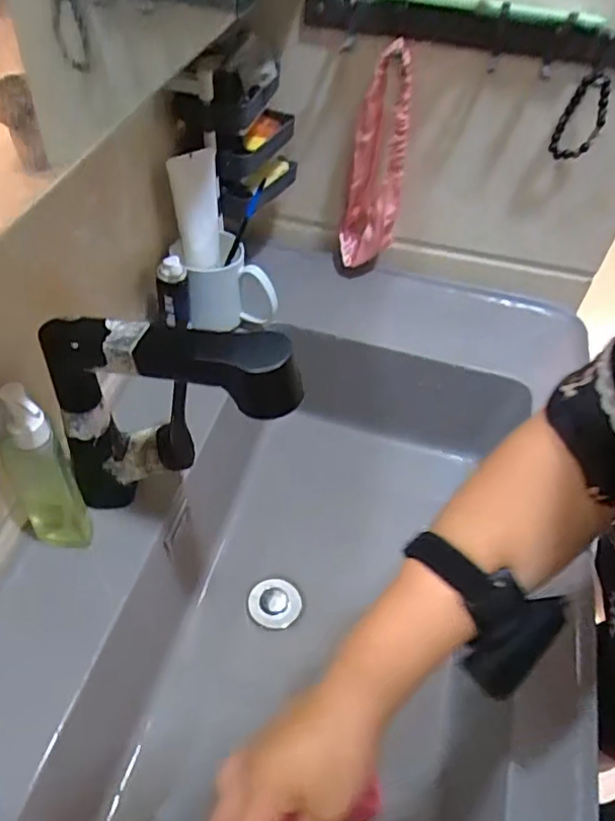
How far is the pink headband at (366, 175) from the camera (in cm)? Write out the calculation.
Opposite edges: (400, 37), (362, 267)
Actual size ≈ 26.5 cm
Apparent size = √((400 - 362)² + (267 - 37)²) = 233 px
Focal length ≈ 600 px
Depth = focal length · actual size / apparent size = 600 · 26.5 / 233 = 68.2 cm
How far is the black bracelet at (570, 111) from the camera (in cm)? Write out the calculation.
Opposite edges: (606, 75), (557, 161)
Actual size ≈ 9.9 cm
Apparent size = √((606 - 557)² + (161 - 75)²) = 99 px
Depth = focal length · actual size / apparent size = 600 · 9.9 / 99 = 60.0 cm
